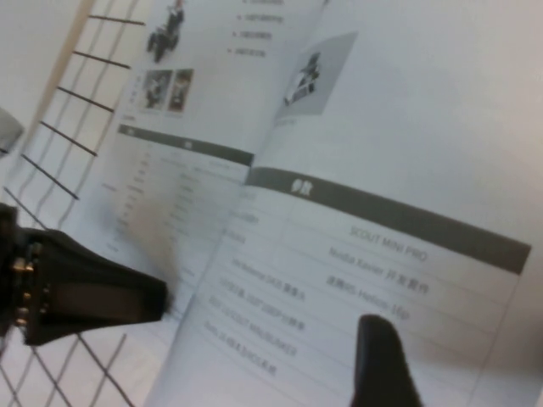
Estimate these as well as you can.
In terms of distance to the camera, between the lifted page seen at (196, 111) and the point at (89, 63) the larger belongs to the point at (89, 63).
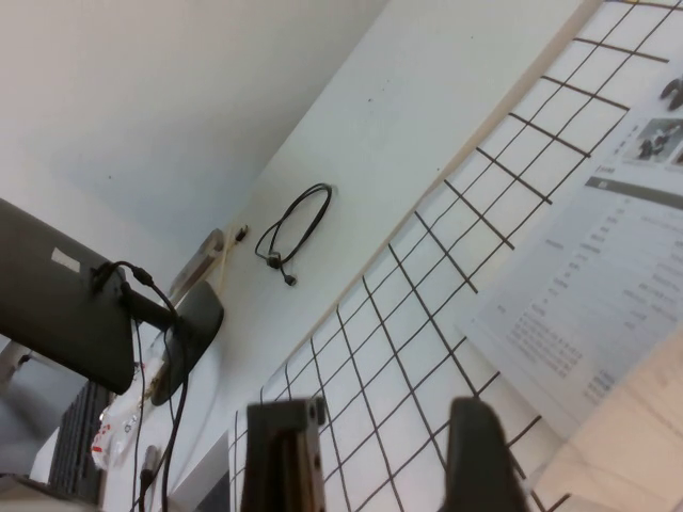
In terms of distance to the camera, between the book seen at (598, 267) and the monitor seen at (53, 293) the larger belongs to the monitor.
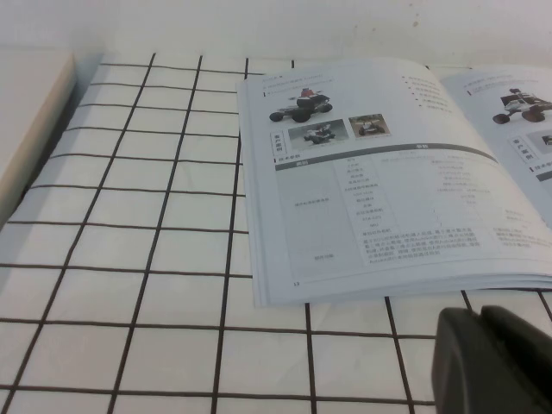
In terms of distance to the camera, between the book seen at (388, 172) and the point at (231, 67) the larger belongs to the point at (231, 67).
